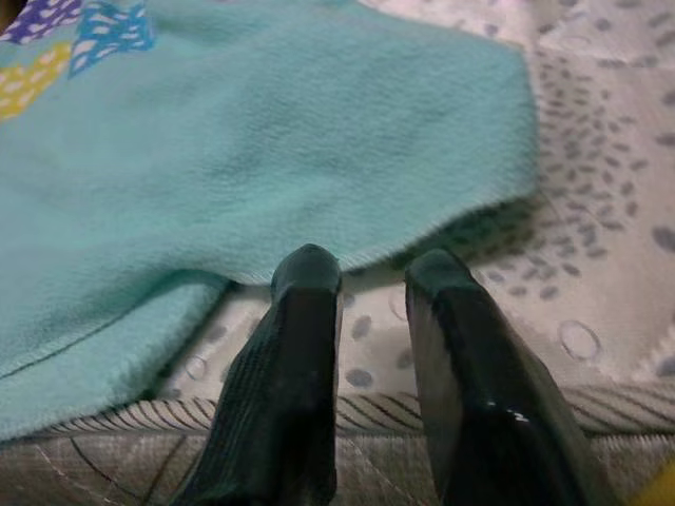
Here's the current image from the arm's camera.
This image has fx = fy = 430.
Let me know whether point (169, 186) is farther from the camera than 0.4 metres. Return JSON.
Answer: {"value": false}
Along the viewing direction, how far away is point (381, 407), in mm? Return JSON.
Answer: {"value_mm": 119}
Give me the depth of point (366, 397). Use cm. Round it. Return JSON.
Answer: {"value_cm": 12}
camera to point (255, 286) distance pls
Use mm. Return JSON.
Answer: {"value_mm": 158}
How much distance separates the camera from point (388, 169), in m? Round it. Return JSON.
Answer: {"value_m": 0.14}
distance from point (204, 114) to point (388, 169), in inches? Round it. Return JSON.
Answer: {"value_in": 3}
